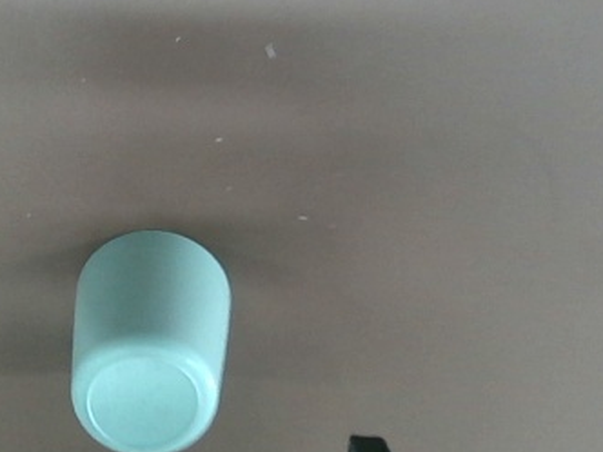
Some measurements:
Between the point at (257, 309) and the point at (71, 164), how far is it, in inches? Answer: 4.5 inches
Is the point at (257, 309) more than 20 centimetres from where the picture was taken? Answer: yes
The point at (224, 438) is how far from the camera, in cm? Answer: 37.9 centimetres
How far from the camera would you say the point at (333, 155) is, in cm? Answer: 32.6 centimetres
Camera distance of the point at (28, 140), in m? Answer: 0.301 metres
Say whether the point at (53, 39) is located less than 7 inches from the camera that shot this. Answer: no
